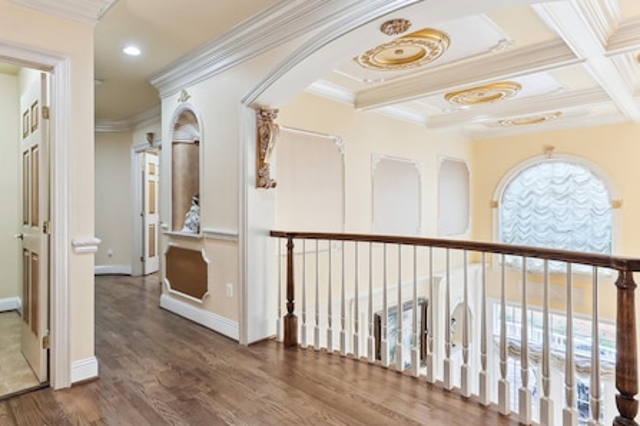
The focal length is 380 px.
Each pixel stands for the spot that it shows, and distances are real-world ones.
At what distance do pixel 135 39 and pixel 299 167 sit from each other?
2.05 meters

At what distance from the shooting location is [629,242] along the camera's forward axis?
6335 mm

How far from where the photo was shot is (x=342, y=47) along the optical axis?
2.55 metres

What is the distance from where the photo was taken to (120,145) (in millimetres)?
5959

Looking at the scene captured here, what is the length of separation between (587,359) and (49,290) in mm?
7463

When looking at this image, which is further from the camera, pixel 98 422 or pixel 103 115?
pixel 103 115

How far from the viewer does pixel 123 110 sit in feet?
17.8

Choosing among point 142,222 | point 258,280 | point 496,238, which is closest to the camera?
point 258,280

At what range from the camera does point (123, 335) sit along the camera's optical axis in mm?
3242

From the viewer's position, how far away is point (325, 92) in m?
4.50

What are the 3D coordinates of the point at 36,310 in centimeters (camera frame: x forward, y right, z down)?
(243, -198, 68)

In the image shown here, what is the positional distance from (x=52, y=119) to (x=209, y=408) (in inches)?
80.5

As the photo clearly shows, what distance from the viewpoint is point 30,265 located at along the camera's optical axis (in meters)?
2.62

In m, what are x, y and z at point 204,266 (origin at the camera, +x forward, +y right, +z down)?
(3.58, -1.15, 0.52)

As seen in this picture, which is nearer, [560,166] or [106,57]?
[106,57]

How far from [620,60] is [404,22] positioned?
9.78 feet

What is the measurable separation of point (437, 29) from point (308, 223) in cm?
228

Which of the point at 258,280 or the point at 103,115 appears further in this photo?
the point at 103,115

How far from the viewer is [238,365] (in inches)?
108

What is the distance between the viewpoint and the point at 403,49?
3.43 metres

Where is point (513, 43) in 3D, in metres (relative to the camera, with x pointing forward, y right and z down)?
(3.48, 1.66, -1.49)

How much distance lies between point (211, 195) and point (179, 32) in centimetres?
143

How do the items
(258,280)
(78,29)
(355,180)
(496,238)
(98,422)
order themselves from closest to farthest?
1. (98,422)
2. (78,29)
3. (258,280)
4. (355,180)
5. (496,238)
